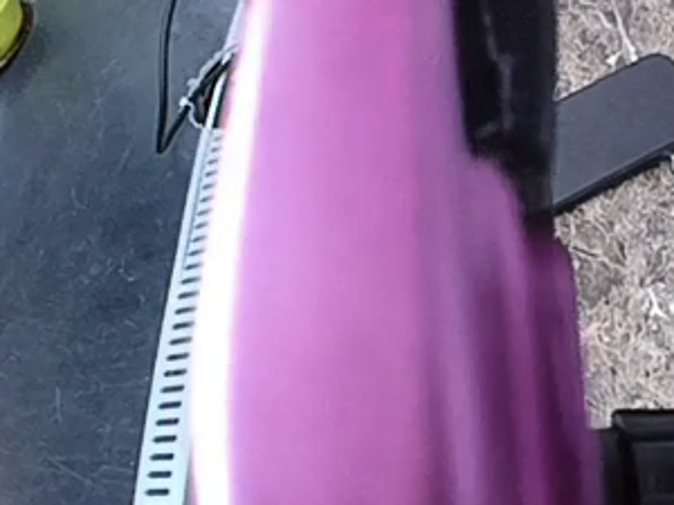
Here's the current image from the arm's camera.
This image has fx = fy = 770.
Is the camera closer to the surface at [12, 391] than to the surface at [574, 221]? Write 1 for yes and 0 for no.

0

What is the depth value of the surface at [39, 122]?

It's roughly 70.2 centimetres from the lens.

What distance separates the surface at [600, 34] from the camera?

Around 47.5 centimetres.

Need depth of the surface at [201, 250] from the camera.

The surface at [201, 250] sits about 52.2 centimetres away.

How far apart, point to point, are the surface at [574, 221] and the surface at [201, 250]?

roughly 24.9 centimetres

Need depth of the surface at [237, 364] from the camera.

Its depth is about 3.2 centimetres.

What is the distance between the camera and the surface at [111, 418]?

I'd say 48.0 centimetres.

